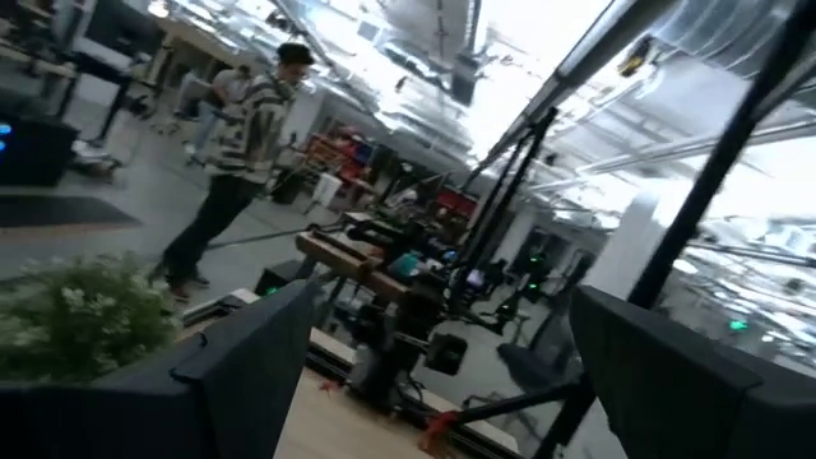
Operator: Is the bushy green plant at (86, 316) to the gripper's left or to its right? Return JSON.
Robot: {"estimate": "left"}
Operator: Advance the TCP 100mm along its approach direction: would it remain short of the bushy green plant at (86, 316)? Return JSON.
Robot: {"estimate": true}
